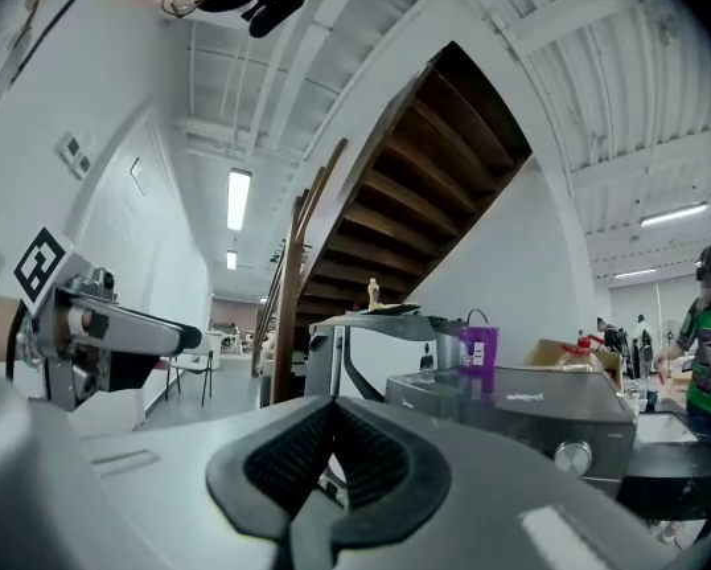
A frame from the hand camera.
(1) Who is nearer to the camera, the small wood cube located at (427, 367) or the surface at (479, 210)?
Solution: not found
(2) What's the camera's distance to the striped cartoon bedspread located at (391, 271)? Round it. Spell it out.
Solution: not in view
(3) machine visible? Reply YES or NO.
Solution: YES
